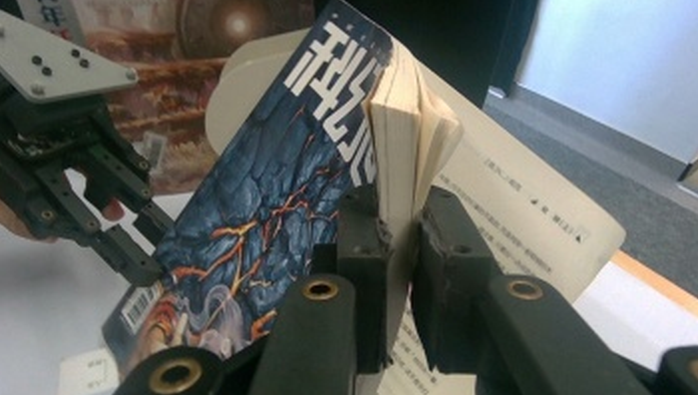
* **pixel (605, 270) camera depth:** 37cm
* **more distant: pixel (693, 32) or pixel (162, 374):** pixel (693, 32)
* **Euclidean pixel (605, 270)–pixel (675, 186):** 147cm
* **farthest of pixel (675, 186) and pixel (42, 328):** pixel (675, 186)
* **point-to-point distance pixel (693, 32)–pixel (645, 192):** 53cm
